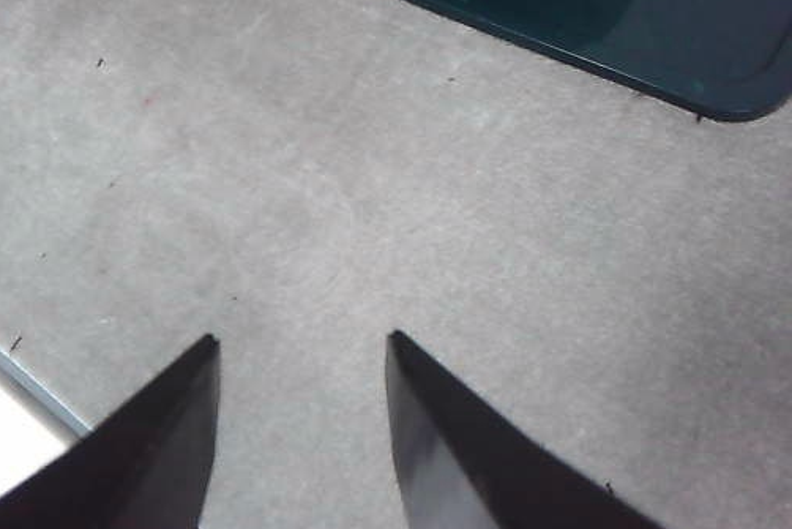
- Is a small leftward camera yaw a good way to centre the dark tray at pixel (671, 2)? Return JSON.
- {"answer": "no"}
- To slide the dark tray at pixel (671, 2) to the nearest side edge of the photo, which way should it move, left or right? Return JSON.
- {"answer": "right"}
